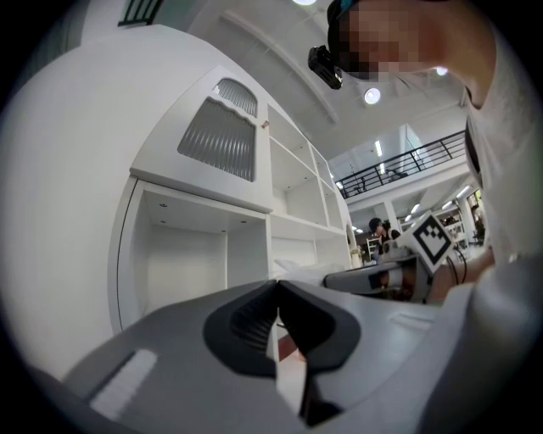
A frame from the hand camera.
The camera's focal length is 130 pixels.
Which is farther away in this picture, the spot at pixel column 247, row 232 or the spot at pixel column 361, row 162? the spot at pixel column 361, row 162
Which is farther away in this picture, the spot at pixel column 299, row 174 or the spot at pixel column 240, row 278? the spot at pixel column 299, row 174
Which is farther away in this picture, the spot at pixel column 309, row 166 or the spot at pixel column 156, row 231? the spot at pixel column 309, row 166
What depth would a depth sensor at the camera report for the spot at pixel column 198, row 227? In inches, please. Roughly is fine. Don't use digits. fourteen inches
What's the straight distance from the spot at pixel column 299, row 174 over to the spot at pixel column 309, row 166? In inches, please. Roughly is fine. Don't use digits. five inches
